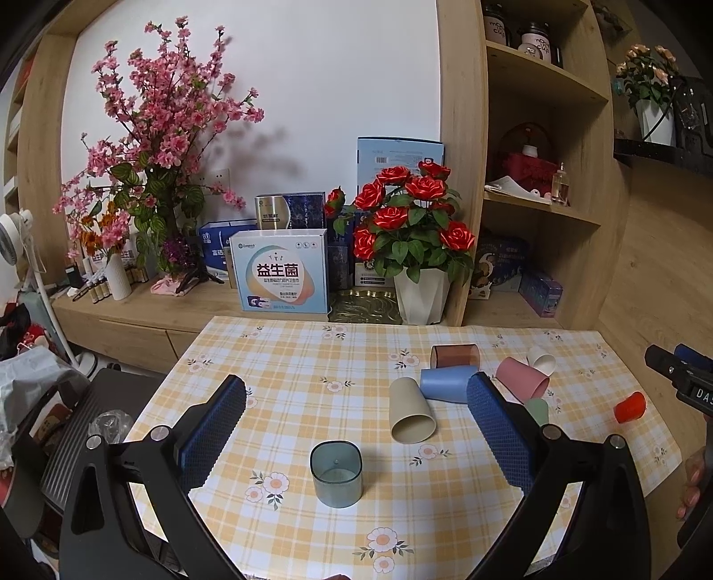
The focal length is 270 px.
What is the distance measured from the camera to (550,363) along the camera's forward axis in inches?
19.72

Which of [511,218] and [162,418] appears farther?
[511,218]

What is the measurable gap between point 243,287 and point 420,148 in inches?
27.14

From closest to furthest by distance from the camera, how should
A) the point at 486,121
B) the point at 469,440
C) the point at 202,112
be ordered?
1. the point at 469,440
2. the point at 486,121
3. the point at 202,112

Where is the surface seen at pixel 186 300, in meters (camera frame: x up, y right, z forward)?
(-0.013, -0.625, 0.879)

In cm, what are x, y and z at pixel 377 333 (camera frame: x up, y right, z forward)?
(-9.2, 5.7, 68.2)

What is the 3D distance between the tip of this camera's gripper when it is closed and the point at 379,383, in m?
0.423

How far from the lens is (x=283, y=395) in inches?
19.38

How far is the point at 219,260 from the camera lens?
3.154 ft

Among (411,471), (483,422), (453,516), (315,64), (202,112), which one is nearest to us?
(483,422)

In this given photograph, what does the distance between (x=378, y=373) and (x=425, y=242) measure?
11.55 inches

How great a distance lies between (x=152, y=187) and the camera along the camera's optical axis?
2.267 feet

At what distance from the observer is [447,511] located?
28.5cm

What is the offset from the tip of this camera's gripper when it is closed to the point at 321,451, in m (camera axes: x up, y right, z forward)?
(-0.165, -0.042, 0.181)

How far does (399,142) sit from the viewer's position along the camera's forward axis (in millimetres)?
749

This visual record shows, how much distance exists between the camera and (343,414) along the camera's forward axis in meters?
0.458

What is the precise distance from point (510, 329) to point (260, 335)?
68.3cm

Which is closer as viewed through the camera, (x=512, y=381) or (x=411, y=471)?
(x=411, y=471)

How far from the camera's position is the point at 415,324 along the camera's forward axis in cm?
74.7

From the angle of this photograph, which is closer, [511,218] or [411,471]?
[411,471]

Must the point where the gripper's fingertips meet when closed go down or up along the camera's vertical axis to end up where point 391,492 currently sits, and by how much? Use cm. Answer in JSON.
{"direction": "down", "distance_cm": 24.9}

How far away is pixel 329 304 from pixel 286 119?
26.48 inches

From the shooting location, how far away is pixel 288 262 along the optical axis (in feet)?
2.427

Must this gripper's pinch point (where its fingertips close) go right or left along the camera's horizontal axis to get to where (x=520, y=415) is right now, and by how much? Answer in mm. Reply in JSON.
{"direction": "right", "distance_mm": 57}

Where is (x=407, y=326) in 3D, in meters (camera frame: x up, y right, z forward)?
(-0.078, 0.139, 0.711)

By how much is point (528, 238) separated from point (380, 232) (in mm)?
704

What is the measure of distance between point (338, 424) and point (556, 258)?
2.889 feet
